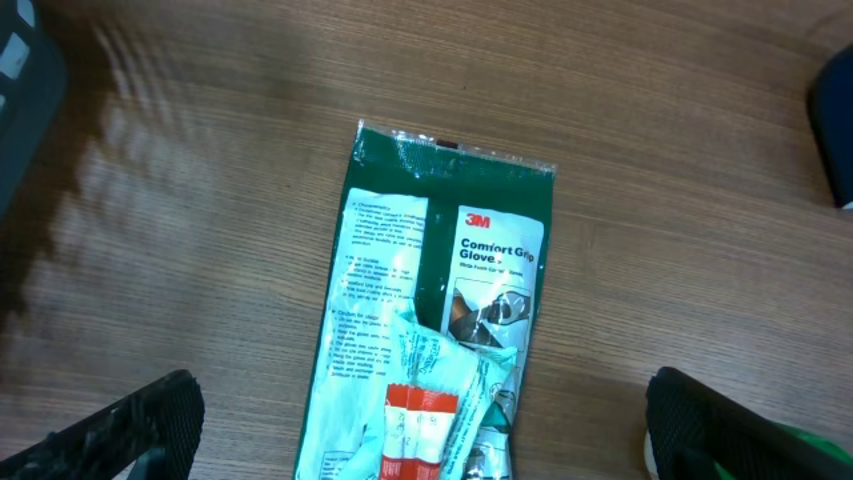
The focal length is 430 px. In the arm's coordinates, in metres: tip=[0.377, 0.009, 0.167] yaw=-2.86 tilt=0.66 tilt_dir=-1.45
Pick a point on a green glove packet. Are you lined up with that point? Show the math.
Green glove packet: pixel (447, 288)
Spot straight below the gripper: (394, 354)
Offset right in the image ~ 0.033 m
Offset up in the image ~ 0.037 m
Image right, in the arm's axes = (cos(yaw), sin(yaw)) = (cos(-2.86), sin(-2.86)) = (-0.961, -0.278)
Image up, in the arm's axes = (-sin(yaw), cos(yaw)) = (0.278, -0.961)
Move = offset right * image right + offset up * image up = 0.033 * (-0.961, -0.278) + 0.037 * (0.278, -0.961) = (-0.021, -0.045) m
Goal = tip + move = (0.377, 0.009) + (-0.021, -0.045) = (0.356, -0.036) m
Length of the move = sqrt((-0.021)**2 + (-0.045)**2) = 0.050 m
Lined up (within 0.02 m)? 0.050 >= 0.02, so no
